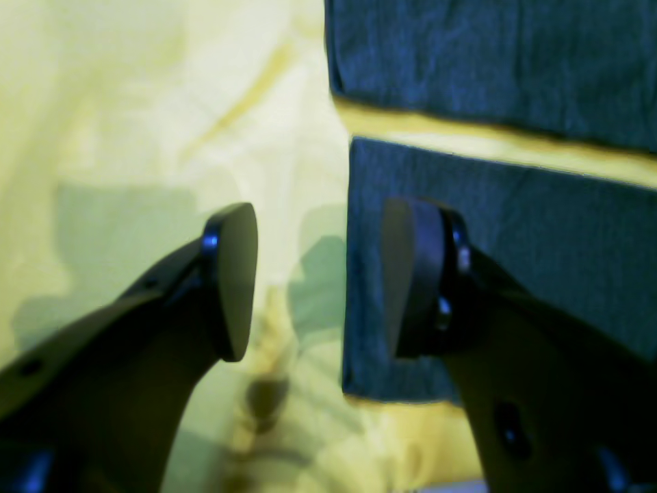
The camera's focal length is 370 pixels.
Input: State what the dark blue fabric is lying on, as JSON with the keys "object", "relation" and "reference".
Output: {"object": "dark blue fabric", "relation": "on", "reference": "pale yellow surface"}
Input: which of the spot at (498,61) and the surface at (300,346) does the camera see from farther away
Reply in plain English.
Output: The spot at (498,61).
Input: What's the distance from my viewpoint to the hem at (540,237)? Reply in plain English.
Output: The camera is 17.9 centimeters from the hem at (540,237).
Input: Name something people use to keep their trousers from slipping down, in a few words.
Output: A belt or braces
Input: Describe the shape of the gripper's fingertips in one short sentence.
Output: They are flat pads with rounded corners.
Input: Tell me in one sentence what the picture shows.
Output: A black two-fingered gripper is held over dark blue fabric spread on a pale yellow surface.
